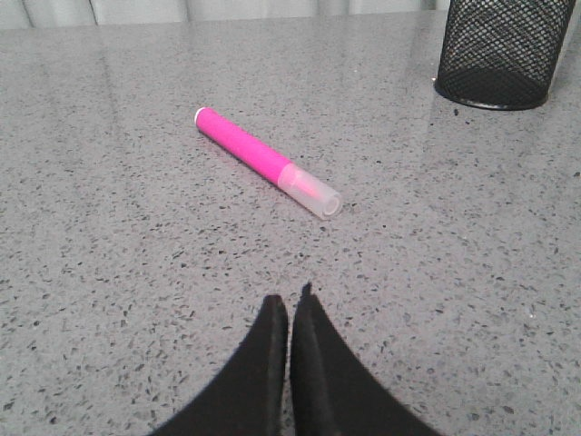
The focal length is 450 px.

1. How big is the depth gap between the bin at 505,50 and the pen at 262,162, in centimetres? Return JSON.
{"estimate_cm": 5.8}
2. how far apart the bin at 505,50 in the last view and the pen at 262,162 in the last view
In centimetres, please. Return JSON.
{"estimate_cm": 18.8}
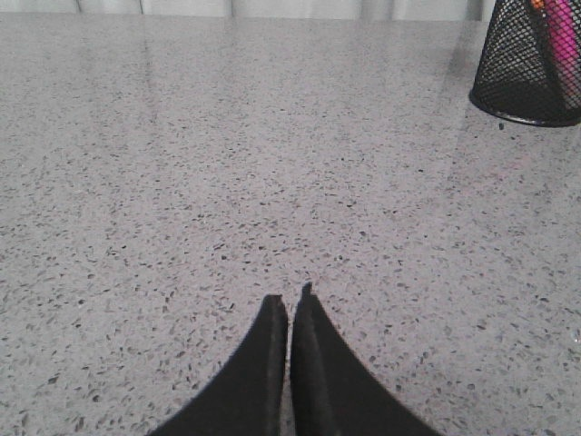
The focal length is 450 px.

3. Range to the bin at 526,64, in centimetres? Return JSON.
{"estimate_cm": 30.8}
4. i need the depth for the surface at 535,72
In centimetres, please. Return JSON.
{"estimate_cm": 30.7}
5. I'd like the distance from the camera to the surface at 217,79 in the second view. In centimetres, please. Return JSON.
{"estimate_cm": 37.3}
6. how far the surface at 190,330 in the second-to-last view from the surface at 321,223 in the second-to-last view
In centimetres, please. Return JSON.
{"estimate_cm": 8.2}
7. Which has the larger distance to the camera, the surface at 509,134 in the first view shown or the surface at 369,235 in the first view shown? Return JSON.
{"estimate": "surface at 509,134 in the first view shown"}
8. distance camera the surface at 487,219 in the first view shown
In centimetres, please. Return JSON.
{"estimate_cm": 21.8}
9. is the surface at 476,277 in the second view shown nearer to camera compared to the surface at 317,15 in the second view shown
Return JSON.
{"estimate": true}
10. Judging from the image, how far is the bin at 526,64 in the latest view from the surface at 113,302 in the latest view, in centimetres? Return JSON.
{"estimate_cm": 29.6}
